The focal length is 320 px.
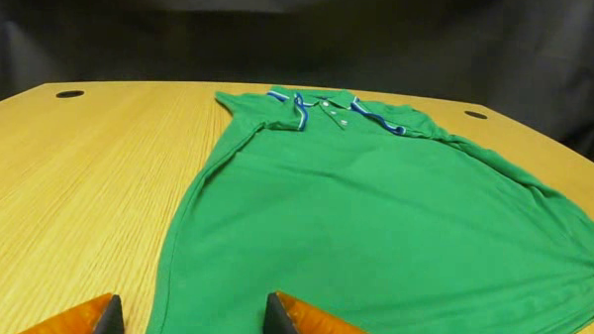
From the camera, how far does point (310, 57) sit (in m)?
0.696

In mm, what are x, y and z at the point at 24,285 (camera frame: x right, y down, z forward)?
(-145, 80, 116)

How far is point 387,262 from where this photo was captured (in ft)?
0.657

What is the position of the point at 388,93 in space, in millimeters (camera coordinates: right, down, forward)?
(222, -186, 705)

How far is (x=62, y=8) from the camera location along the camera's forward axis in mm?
517

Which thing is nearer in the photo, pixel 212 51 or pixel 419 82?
pixel 212 51

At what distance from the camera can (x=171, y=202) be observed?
226mm

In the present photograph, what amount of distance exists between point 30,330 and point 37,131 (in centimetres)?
35.1

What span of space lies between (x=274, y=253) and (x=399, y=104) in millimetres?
513

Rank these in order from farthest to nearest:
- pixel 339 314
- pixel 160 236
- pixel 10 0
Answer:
pixel 10 0, pixel 160 236, pixel 339 314

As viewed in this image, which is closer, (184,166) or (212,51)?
(184,166)

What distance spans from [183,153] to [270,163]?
90 millimetres

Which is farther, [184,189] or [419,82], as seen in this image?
[419,82]

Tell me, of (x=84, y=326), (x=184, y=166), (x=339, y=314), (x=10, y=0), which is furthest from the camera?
(x=10, y=0)

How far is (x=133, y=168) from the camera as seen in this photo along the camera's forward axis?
25.9cm

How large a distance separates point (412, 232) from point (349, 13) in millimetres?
611

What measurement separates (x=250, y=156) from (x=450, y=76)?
2.304 ft

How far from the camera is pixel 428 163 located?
0.346 metres

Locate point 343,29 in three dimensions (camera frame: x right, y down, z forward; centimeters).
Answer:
(12.6, -35.0, 66.8)

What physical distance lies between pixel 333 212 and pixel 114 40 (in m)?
0.677

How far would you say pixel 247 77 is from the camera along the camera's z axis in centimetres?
69.9

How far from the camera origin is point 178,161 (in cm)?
28.7

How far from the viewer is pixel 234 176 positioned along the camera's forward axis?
0.273 meters
